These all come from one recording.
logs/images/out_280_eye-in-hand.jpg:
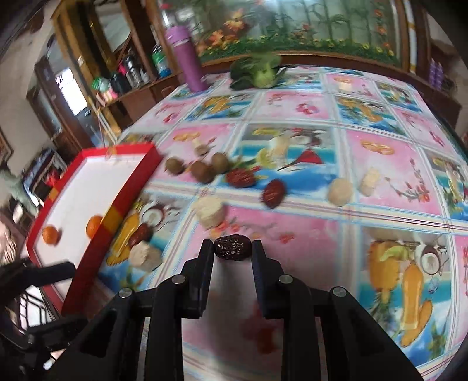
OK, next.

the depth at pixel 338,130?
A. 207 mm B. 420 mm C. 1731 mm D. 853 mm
A
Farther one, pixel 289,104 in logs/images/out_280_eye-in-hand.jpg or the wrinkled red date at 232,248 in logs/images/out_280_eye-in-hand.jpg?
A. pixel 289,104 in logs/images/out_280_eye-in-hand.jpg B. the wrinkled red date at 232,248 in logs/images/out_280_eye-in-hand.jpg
A
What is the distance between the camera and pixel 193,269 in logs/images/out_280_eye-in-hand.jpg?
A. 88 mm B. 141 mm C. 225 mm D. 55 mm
A
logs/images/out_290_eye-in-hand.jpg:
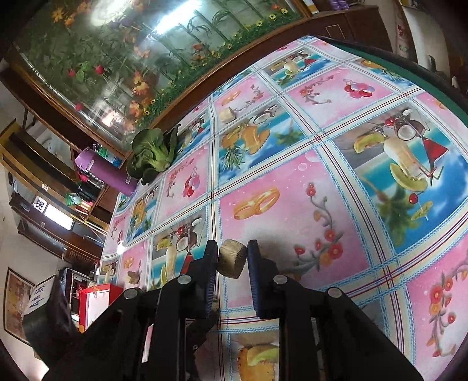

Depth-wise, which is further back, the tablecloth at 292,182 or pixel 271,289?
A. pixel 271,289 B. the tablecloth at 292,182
B
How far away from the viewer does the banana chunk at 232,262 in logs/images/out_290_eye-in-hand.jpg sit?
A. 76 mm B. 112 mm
B
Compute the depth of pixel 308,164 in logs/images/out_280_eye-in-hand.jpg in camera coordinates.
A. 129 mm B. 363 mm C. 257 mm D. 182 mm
D
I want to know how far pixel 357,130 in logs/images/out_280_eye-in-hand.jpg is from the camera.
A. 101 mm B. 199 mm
B
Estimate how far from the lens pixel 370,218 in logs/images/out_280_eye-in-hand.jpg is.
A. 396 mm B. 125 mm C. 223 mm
B
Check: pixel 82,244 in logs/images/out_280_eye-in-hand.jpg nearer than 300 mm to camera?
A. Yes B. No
A
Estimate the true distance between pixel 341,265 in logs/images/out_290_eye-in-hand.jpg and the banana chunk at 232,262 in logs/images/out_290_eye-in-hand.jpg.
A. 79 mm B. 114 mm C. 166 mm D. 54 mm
A
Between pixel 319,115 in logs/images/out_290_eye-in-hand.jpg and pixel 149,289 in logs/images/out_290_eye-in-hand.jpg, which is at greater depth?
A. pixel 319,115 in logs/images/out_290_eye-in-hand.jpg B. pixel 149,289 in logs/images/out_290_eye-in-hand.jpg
B
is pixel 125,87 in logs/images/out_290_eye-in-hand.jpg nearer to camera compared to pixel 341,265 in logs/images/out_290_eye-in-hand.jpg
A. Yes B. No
B
